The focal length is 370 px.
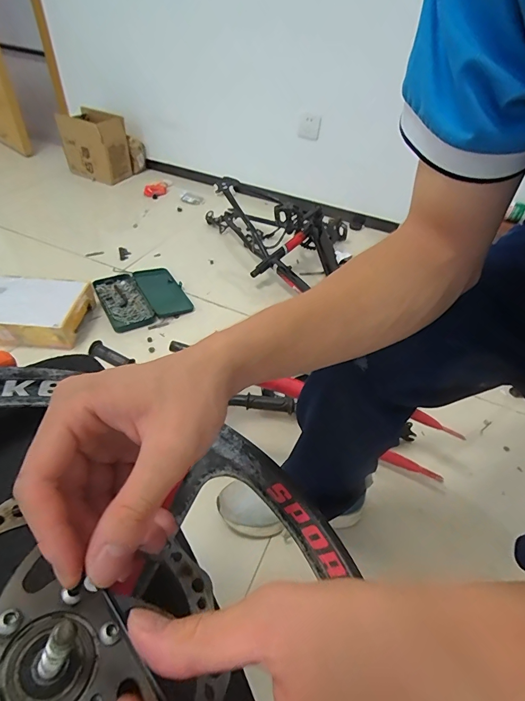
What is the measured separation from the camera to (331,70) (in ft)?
4.546

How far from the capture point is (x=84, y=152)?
5.447 feet

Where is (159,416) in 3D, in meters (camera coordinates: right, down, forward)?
(-0.049, 0.031, 0.177)

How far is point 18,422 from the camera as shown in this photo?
0.979ft

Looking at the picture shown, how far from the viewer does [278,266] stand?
1.222 m

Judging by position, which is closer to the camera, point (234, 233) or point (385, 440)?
point (385, 440)

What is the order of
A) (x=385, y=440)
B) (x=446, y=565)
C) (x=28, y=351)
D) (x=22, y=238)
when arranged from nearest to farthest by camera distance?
(x=385, y=440)
(x=446, y=565)
(x=28, y=351)
(x=22, y=238)

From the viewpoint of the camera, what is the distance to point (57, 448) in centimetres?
16.6

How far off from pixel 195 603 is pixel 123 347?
35.30 inches

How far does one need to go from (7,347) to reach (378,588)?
111.3 cm

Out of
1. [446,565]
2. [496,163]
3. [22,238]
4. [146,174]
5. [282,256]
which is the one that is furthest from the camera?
[146,174]

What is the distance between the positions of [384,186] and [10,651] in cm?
182.1

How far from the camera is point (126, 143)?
5.678 ft

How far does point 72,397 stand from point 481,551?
0.778m

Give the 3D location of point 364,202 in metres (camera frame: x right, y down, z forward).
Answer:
(0.449, -0.649, 1.643)

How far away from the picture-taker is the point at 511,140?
234mm

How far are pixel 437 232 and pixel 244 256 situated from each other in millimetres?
1184

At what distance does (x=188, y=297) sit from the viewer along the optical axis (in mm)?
1195

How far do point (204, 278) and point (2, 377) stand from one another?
3.396 ft

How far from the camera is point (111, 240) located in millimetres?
1691

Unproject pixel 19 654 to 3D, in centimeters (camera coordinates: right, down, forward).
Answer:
(-9.8, 12.3, 15.2)

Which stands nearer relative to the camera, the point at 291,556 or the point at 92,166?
the point at 291,556

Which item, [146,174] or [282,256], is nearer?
[282,256]
